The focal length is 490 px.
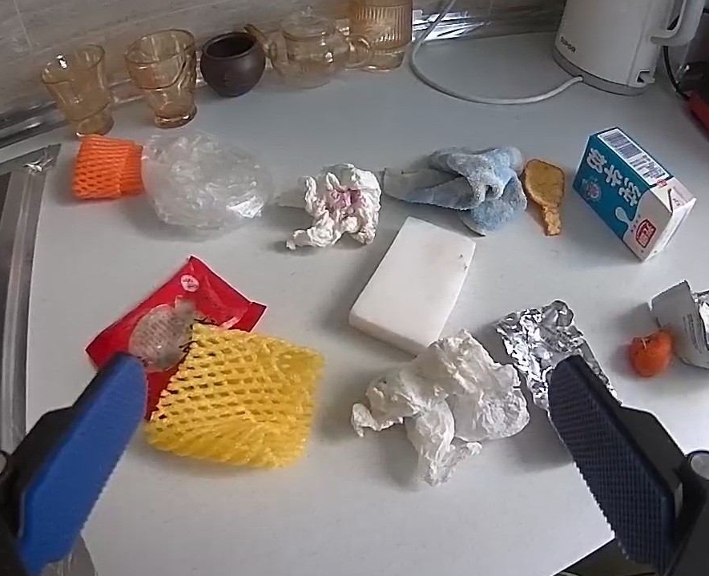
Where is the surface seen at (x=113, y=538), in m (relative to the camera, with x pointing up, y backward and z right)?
(-0.165, -0.259, -0.150)

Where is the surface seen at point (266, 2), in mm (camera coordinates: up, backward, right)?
(323, -490, -101)

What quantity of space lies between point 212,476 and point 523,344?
225 millimetres

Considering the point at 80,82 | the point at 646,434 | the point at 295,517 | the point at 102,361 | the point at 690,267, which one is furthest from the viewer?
the point at 80,82

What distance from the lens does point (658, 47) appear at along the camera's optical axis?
479 millimetres

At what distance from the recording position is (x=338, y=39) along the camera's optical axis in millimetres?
497

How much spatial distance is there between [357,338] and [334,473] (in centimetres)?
9.8

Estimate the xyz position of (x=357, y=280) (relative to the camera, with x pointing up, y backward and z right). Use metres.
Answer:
(0.005, -0.375, 0.002)

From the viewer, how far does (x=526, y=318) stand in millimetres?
349

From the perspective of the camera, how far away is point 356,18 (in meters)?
0.495

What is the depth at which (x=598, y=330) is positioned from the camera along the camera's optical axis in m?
0.347

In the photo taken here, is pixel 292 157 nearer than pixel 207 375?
No

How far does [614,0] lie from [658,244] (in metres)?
0.314

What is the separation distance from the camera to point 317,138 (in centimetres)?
47.0

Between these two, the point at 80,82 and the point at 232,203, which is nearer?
the point at 232,203

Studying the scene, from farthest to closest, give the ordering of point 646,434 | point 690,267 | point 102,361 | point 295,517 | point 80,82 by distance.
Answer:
point 80,82
point 690,267
point 102,361
point 295,517
point 646,434

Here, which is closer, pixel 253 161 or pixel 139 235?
pixel 139 235

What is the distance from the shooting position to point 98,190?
0.409 metres

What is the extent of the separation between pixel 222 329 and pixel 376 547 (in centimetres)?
16.3

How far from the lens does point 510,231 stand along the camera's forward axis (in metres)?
0.404

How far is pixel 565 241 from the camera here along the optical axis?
0.398 metres

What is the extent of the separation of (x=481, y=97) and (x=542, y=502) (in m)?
0.422

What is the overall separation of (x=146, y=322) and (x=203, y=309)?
46 millimetres
